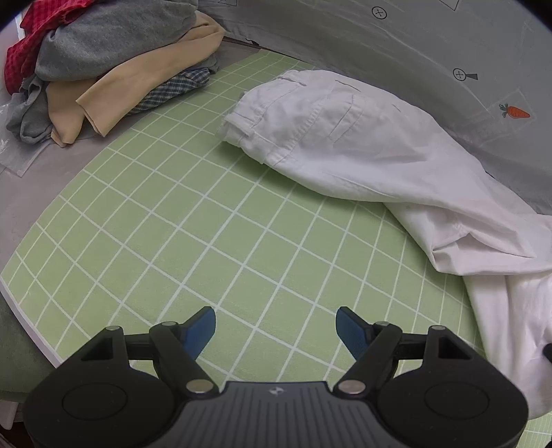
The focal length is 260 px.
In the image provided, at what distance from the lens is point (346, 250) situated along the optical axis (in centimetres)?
27.9

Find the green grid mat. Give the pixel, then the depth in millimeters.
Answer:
[207, 224], 258 millimeters

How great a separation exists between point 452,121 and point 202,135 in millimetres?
522

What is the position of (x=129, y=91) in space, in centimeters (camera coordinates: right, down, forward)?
(-20.9, -21.9, 26.1)

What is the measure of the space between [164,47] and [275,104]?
0.219 metres

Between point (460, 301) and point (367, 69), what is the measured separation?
494 mm

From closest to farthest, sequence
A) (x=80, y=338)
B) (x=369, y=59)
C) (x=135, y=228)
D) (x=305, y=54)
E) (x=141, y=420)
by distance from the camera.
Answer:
(x=141, y=420), (x=80, y=338), (x=135, y=228), (x=369, y=59), (x=305, y=54)

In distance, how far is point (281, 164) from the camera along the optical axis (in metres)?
0.282

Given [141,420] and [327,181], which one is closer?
[141,420]

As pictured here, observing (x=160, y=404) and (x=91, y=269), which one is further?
(x=91, y=269)

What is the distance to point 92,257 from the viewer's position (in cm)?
21.1

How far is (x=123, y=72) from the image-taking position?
9.57 inches

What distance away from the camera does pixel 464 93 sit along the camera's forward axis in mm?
348

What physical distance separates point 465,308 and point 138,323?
15.41 inches

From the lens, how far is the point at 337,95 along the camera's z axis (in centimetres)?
27.9

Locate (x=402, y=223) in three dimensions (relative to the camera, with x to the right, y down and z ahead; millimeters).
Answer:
(160, -33, 309)

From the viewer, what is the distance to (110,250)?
0.722ft

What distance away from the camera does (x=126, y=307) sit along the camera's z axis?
202 millimetres
